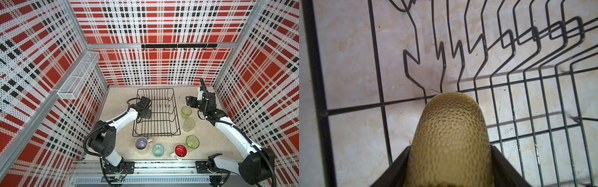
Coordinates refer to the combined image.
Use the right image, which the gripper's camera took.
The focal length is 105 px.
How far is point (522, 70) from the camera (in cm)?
17.8
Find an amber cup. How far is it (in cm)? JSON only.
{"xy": [451, 137], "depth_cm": 6.6}
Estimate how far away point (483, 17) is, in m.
0.180
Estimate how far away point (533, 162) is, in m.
0.179
